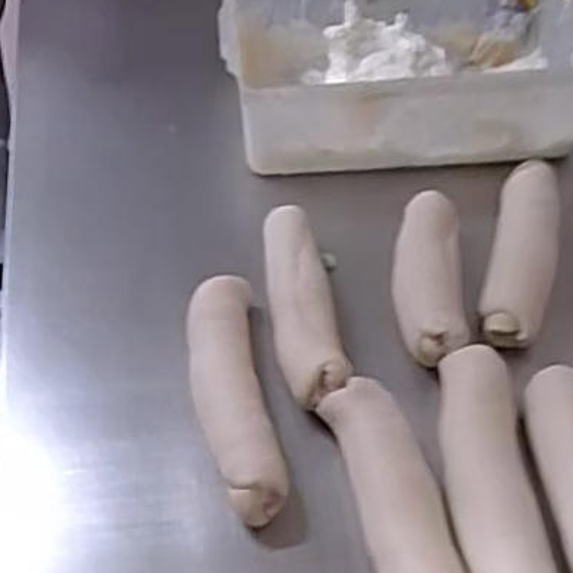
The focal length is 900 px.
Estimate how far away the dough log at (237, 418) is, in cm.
67.0
